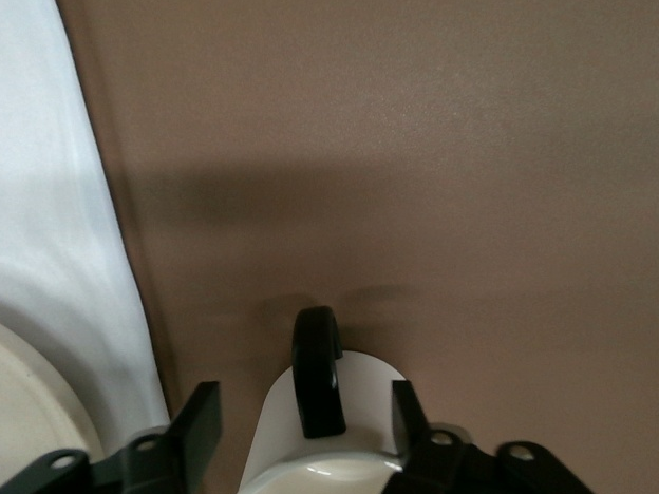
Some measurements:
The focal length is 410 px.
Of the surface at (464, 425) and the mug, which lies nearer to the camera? mug
